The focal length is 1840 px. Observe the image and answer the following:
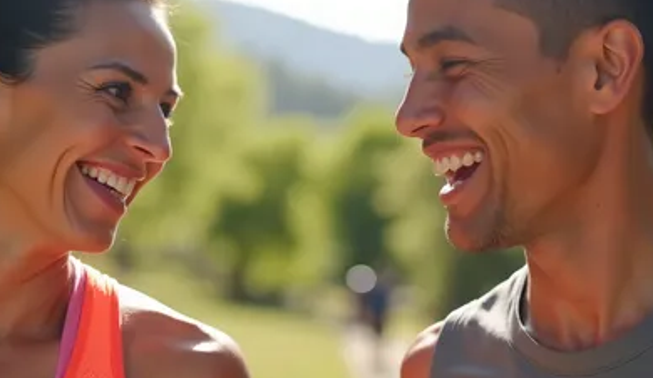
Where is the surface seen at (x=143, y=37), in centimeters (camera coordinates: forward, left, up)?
(317, 32, 26)

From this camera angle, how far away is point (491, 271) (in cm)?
4214

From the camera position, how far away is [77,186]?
3.09m

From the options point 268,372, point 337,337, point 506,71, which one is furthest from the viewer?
point 337,337

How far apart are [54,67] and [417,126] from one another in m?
0.67

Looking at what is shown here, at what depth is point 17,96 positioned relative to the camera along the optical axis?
125 inches

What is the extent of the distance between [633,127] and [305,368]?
2280 cm

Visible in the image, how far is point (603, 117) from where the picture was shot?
292cm

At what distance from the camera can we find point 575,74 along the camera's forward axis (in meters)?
2.91

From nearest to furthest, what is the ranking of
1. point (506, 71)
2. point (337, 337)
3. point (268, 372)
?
point (506, 71) → point (268, 372) → point (337, 337)

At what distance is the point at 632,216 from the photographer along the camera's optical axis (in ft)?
9.55

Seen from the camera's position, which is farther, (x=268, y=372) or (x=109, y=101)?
(x=268, y=372)

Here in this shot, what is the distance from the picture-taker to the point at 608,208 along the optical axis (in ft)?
9.57

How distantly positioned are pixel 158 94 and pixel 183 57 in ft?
132

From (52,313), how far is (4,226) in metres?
0.18

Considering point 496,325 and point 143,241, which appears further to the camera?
point 143,241

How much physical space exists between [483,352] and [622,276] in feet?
0.89

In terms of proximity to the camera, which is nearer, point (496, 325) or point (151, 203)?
point (496, 325)

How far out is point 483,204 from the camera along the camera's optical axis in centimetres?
289

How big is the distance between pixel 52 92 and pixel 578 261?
93 centimetres

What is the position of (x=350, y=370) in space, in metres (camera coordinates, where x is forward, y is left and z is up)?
(27.54, -0.36, -2.72)

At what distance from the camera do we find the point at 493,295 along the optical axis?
10.3 ft

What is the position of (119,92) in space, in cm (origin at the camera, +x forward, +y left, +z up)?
(313, 35, 16)
